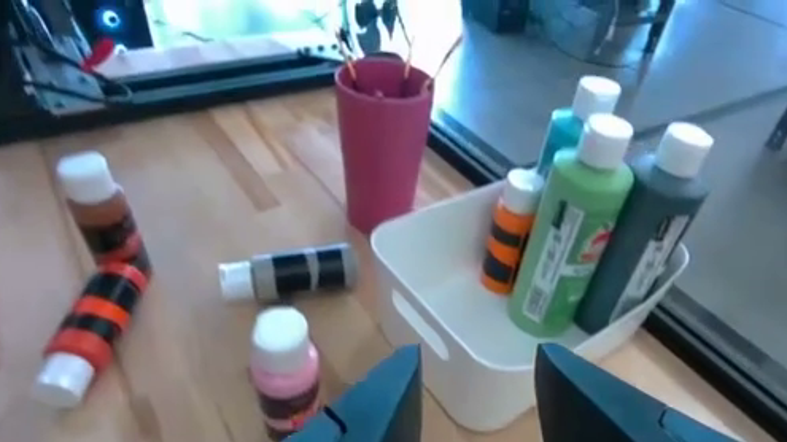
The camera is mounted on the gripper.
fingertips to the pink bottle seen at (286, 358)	16.1 centimeters
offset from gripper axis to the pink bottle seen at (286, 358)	left by 8.4 centimeters; down by 6.5 centimeters
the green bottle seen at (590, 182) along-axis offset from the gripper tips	20.9 centimeters
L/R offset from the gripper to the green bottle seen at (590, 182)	right by 7.7 centimeters
